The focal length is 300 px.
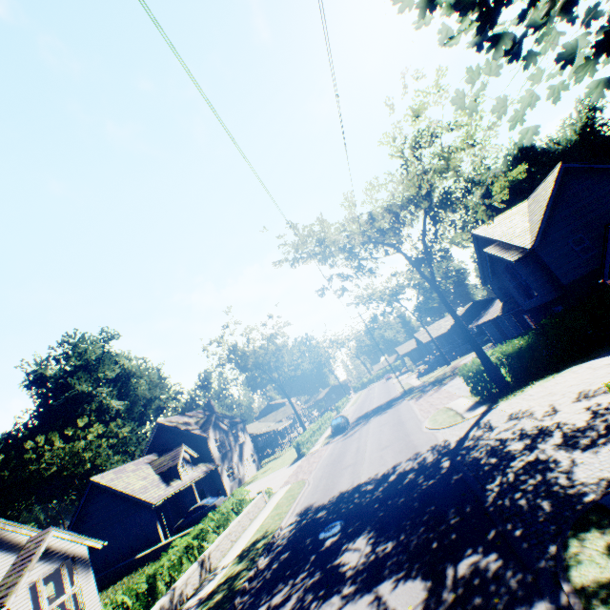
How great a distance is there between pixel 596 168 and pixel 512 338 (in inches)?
578

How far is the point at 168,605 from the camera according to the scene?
38.8ft

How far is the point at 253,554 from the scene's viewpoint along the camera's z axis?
13.6 meters

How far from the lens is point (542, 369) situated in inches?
713

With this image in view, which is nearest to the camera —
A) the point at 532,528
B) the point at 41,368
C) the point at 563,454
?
the point at 532,528

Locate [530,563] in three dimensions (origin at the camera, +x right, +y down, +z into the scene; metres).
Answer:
(4.42, 5.07, 5.98)

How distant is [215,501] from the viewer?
2628cm

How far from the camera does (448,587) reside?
21.2ft

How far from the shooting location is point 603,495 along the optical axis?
258 inches

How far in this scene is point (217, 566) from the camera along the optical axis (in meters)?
14.4

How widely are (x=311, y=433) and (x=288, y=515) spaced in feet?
69.6

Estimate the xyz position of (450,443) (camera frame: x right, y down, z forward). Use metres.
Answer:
(6.84, 6.53, 14.35)

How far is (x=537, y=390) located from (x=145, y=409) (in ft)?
260

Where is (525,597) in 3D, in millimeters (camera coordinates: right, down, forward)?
(3897, 5159, 5387)

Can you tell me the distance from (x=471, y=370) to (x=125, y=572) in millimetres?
29025

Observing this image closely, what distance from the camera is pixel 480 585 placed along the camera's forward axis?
6.09 metres

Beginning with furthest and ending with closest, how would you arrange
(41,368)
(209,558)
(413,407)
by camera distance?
1. (41,368)
2. (413,407)
3. (209,558)

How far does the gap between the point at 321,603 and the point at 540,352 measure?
1770 centimetres

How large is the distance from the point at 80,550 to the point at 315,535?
1566 centimetres

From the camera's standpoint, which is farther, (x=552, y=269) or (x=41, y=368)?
(x=41, y=368)

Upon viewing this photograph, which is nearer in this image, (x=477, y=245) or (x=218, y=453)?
(x=477, y=245)

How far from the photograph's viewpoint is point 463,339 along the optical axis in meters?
51.6

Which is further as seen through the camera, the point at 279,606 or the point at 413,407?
the point at 413,407
